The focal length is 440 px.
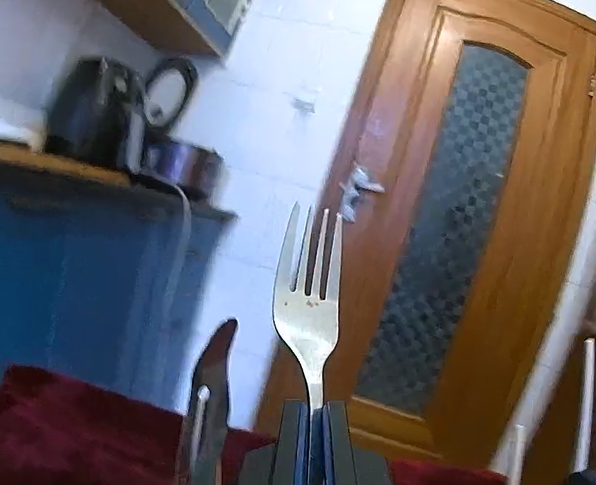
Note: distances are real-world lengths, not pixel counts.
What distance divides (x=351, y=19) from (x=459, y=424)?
4.813ft

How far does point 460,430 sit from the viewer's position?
1313mm

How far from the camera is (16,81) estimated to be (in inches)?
38.01

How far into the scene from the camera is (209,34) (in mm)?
1323

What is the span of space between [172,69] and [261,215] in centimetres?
58.4

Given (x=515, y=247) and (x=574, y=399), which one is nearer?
(x=574, y=399)

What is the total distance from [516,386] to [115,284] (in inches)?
49.63

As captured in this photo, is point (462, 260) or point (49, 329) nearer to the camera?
point (49, 329)

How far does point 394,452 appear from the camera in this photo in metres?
1.34

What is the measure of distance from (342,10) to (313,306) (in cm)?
157.4

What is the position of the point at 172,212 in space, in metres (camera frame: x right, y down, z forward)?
(-0.321, -0.082, 1.101)

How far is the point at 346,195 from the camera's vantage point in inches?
54.99

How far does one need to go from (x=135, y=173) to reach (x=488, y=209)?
105.9cm

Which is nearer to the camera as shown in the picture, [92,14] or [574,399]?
[574,399]

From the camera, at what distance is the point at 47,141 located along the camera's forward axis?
924mm

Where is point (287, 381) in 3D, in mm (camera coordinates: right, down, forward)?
(-38, 464, 1420)

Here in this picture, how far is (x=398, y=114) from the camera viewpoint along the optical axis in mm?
1377

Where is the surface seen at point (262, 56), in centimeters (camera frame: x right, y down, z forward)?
(-13.2, -67.6, 148.9)

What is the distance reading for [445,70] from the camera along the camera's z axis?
1355 millimetres

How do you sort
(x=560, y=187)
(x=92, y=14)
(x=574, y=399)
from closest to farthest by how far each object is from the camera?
1. (x=574, y=399)
2. (x=92, y=14)
3. (x=560, y=187)

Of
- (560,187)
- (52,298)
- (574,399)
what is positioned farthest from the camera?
(560,187)

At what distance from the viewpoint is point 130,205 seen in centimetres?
89.8

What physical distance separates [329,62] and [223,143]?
46.6cm
